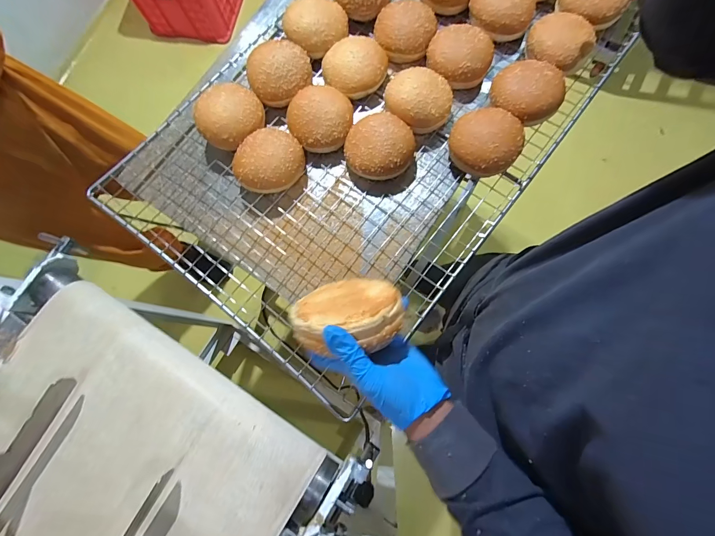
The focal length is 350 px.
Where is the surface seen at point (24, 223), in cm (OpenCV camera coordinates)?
(-68.2, -9.0, 71.8)

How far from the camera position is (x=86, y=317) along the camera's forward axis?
16.29 inches

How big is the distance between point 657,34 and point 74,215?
0.99 metres

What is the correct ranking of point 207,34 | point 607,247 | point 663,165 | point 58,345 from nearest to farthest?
point 607,247 → point 58,345 → point 663,165 → point 207,34

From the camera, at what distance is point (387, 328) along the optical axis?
313 mm

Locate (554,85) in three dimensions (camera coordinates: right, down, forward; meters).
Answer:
(0.295, -0.273, 0.526)

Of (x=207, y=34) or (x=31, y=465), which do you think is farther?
(x=207, y=34)

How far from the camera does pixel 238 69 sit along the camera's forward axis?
62.0cm

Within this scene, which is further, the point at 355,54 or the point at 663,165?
the point at 663,165

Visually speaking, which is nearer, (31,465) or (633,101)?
(31,465)

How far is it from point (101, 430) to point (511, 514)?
420 mm

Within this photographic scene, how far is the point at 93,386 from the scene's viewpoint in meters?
0.40

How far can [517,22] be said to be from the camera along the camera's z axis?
0.58m

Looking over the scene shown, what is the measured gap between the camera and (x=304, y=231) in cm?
55.5

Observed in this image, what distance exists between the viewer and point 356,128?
21.22 inches

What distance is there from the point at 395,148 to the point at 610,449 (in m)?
0.44

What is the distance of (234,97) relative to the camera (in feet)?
1.80

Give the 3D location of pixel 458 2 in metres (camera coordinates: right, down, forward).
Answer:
(0.176, -0.463, 0.612)

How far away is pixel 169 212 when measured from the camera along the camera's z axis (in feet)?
1.91

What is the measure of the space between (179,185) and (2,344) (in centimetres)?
31.4

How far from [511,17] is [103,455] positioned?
832mm

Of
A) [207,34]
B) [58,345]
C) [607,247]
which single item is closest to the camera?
[607,247]

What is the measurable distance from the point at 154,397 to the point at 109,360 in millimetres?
71
